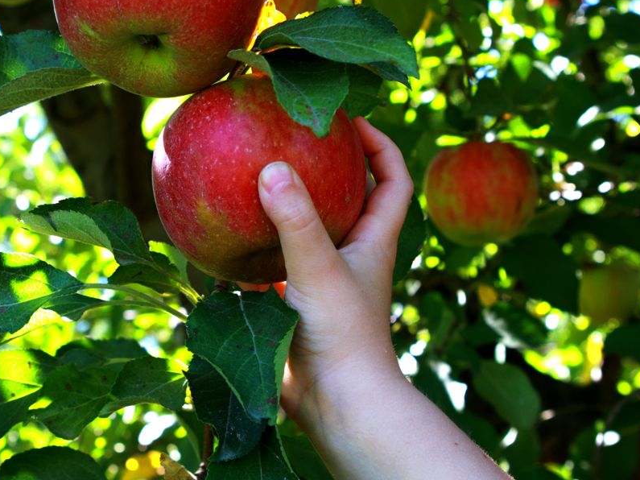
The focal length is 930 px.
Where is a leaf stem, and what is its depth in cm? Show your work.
Pixel: (138, 296)
Edges: (86, 283), (187, 316)
Apparent span = sqrt((187 - 86)**2 + (316 - 283)**2) = 106 px
Actual span ~ 4.2 cm
Depth = focal length * actual span / apparent span = 930 * 4.2 / 106 = 36.8 cm
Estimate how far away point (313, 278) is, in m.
0.313
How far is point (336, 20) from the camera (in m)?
0.304
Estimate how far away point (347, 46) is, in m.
0.291
